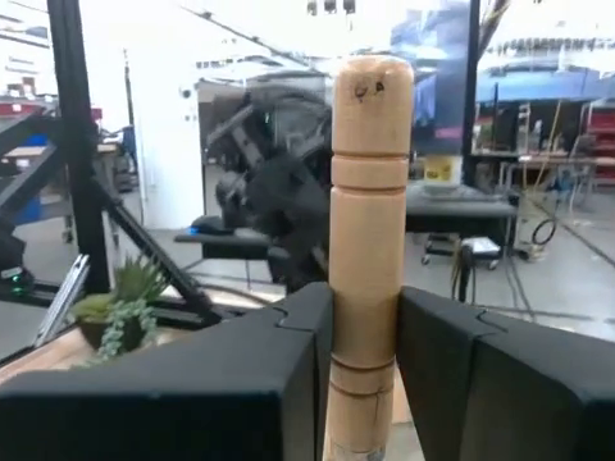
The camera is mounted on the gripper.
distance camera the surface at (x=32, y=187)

82.2 cm

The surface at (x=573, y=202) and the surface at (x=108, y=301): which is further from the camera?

the surface at (x=573, y=202)

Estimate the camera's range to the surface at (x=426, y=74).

92.1 cm

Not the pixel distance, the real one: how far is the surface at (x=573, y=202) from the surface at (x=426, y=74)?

508.4 cm

